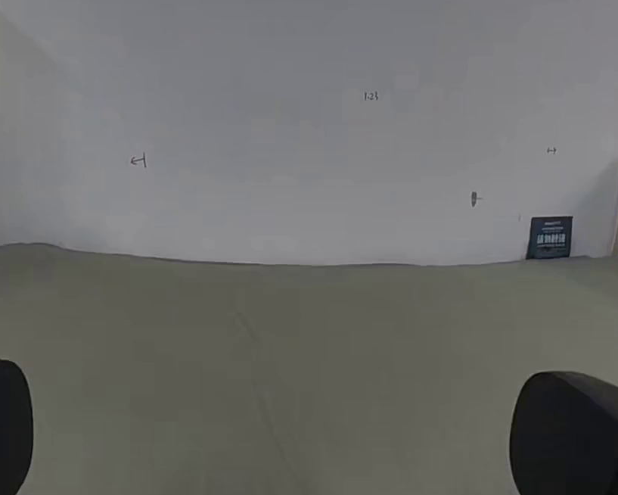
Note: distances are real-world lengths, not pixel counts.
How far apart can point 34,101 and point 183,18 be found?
0.520 metres

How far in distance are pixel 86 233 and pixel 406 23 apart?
3.684ft

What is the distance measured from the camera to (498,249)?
4.253 ft

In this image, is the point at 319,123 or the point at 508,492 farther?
the point at 319,123

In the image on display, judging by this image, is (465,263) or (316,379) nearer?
(316,379)

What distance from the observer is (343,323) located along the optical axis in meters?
0.882

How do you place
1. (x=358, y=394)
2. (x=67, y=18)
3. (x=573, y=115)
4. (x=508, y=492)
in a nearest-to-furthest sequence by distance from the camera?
(x=508, y=492) → (x=358, y=394) → (x=67, y=18) → (x=573, y=115)

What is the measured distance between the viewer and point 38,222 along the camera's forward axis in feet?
3.817

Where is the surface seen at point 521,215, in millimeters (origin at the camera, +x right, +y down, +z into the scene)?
(677, -81, 1268)

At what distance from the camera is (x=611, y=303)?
921mm

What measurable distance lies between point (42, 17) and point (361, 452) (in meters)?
1.325

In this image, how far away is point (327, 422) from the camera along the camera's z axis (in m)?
0.589

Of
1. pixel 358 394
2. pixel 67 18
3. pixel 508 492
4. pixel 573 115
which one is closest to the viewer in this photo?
pixel 508 492

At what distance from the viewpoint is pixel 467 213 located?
4.096 feet

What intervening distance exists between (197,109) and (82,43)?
400 mm

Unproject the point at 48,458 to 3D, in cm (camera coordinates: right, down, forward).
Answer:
(-31.7, 28.4, 44.4)

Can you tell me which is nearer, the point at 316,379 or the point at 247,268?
the point at 316,379

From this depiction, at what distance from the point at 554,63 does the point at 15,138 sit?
1694 mm

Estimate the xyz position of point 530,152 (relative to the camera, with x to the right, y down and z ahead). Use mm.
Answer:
(694, -269, 1205)

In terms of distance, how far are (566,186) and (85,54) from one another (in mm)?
1545

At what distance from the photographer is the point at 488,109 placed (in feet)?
3.781

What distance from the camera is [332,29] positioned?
1.050m

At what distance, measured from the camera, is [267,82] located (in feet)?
3.559
